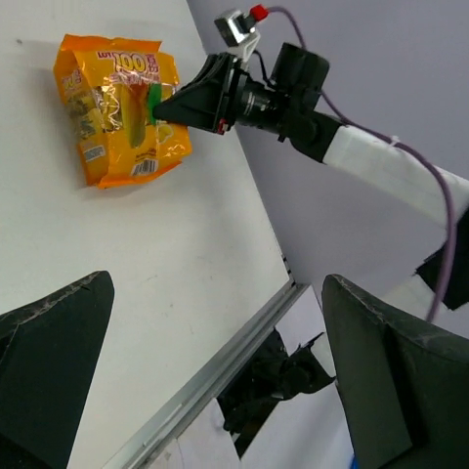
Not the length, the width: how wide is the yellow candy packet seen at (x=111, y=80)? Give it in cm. 12.2 cm.
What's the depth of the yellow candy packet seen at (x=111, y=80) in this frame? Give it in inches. 17.1 in.
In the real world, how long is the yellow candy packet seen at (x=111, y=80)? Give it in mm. 173 mm.
